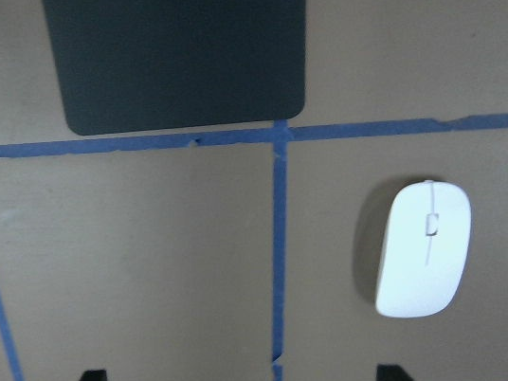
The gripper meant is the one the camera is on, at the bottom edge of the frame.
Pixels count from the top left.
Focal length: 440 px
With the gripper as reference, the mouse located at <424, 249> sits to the right.
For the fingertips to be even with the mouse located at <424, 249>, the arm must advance 15.6 cm.
